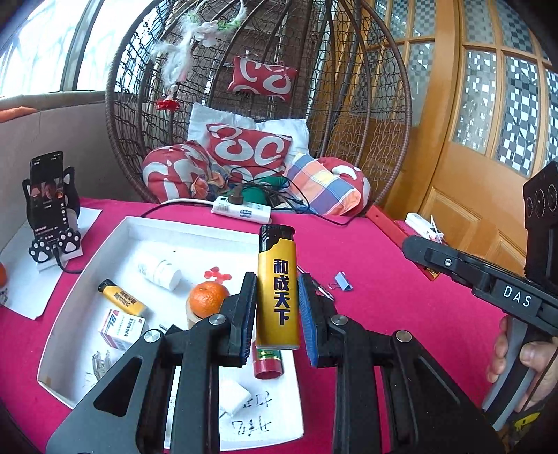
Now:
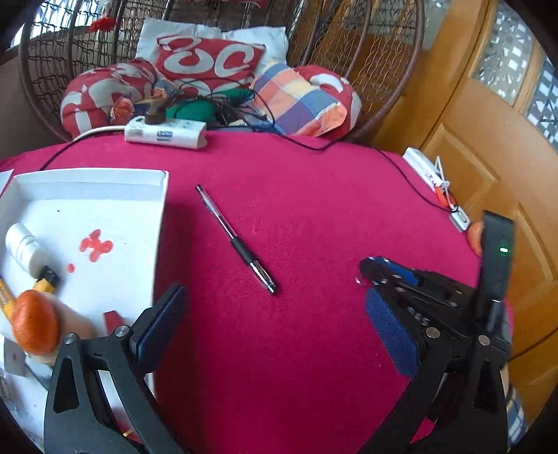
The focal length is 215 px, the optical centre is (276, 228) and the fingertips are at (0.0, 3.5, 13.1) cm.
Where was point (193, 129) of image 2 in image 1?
[264, 211]
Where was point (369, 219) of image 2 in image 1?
[389, 275]
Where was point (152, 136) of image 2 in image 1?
[236, 212]
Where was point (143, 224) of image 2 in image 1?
[248, 266]
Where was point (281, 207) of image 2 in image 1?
[328, 262]
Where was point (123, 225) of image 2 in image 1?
[235, 266]
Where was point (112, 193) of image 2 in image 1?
[222, 246]
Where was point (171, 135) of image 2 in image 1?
[251, 213]
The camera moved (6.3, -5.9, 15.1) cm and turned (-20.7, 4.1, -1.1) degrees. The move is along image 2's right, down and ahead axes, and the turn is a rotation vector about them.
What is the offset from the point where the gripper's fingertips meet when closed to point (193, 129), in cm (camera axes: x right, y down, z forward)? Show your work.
Same point in image 1: (264, 211)
Lens distortion: too large to triangulate
Depth: about 26.4 cm
Right of the camera: about -11.6 cm
Down from the camera: about -13.9 cm
Offset = (right, down, depth) - fingertips = (-11.6, -13.9, 26.4) - (0.0, 3.5, 13.1) = (-11.6, -17.4, 13.3) cm
Would closing now pinch that exact spot? no
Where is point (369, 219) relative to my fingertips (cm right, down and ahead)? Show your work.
Same point in image 1: (389, 275)
Lens distortion: too large to triangulate
Depth: about 29.0 cm
Right of the camera: about 13.5 cm
Down from the camera: about -1.3 cm
Offset = (right, down, depth) - fingertips = (13.5, -1.3, 29.0) - (0.0, 3.5, 13.1) = (13.5, -4.8, 15.9) cm
Would closing now pinch that exact spot? no
